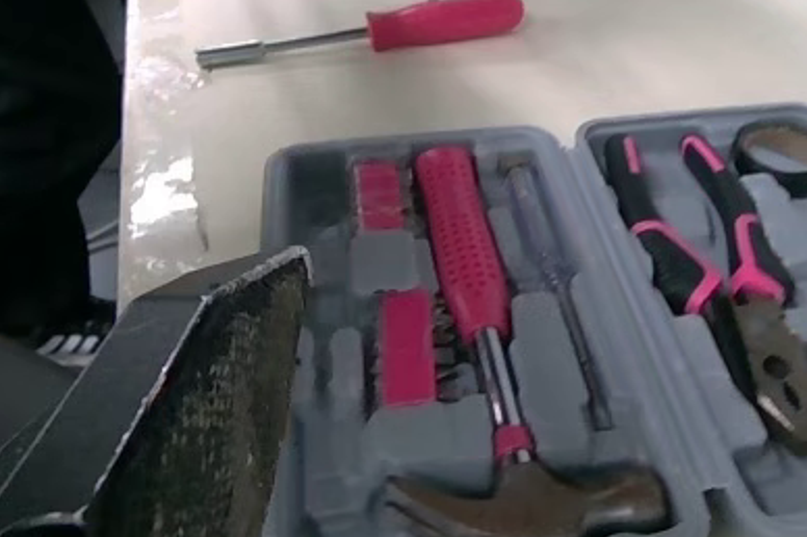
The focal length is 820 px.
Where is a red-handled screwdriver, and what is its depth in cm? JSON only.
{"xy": [477, 15], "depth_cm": 44.7}
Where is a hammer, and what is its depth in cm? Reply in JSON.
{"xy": [537, 515], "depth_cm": 21.6}
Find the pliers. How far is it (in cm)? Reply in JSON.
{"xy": [741, 304], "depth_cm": 27.7}
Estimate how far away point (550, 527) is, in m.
0.21
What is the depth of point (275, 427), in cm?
8.6
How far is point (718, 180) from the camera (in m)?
0.32
